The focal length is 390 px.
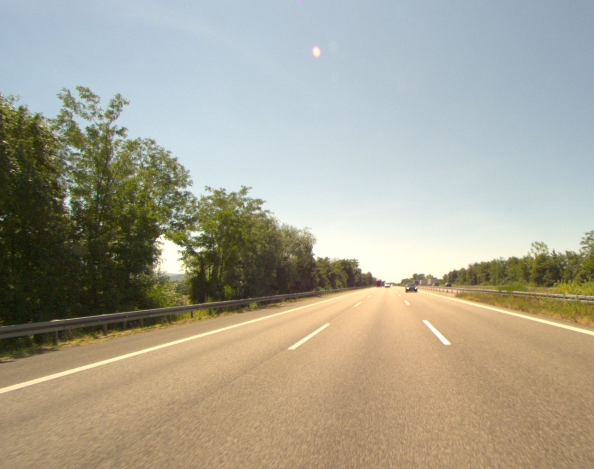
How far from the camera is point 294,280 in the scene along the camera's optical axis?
5587cm

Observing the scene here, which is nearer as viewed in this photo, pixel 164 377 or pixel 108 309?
pixel 164 377

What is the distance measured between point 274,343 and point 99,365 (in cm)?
410

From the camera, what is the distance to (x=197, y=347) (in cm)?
1155

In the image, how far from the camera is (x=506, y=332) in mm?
10371

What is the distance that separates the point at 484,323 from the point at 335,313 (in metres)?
9.34

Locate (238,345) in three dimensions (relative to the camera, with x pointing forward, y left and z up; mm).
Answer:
(11364, 1554, -3182)

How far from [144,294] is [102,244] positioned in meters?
3.85

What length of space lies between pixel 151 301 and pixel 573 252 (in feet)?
217

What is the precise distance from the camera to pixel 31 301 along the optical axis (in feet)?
55.9

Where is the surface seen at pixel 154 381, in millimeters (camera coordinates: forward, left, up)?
(7529, 2484, -2712)

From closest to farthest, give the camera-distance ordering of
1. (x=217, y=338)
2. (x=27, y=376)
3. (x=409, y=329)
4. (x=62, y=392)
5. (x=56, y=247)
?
(x=62, y=392), (x=27, y=376), (x=409, y=329), (x=217, y=338), (x=56, y=247)

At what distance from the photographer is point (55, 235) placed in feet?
60.7

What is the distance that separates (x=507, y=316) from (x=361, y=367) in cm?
1070

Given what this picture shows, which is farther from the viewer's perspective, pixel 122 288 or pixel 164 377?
pixel 122 288

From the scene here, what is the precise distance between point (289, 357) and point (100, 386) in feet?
11.5

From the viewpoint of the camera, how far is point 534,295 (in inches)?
702

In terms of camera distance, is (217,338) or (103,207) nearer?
(217,338)

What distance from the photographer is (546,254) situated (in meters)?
64.9

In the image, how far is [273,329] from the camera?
48.8 ft

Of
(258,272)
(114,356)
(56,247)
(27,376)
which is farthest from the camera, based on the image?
(258,272)

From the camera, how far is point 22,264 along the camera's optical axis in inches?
707

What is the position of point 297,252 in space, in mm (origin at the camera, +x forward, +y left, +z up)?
(54359, -702, -2580)
